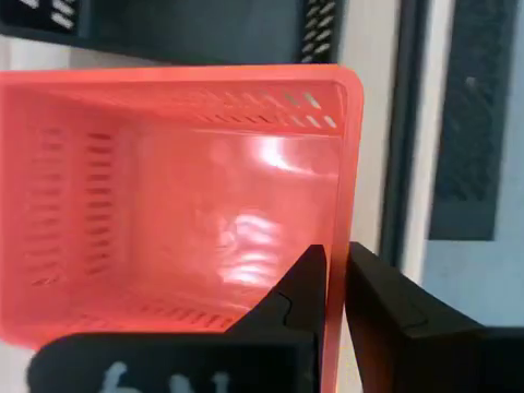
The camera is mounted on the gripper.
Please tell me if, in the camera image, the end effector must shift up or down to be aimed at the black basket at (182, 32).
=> up
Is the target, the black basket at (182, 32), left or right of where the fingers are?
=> left
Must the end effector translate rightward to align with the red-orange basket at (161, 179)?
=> nope
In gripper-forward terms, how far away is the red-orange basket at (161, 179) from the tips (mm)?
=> 89
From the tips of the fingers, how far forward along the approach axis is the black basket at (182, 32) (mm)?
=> 152
